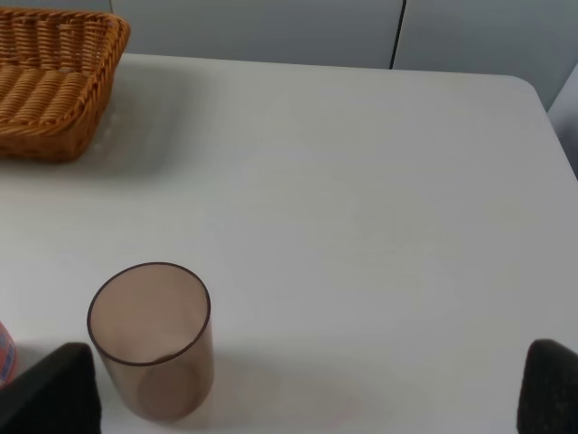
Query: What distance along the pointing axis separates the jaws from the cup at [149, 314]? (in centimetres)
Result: 21.2
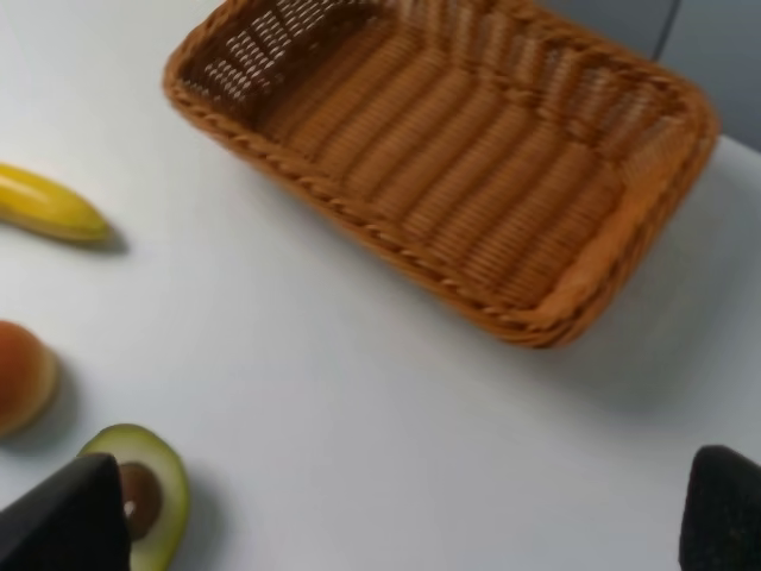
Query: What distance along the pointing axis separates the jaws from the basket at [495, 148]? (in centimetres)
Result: 37.3
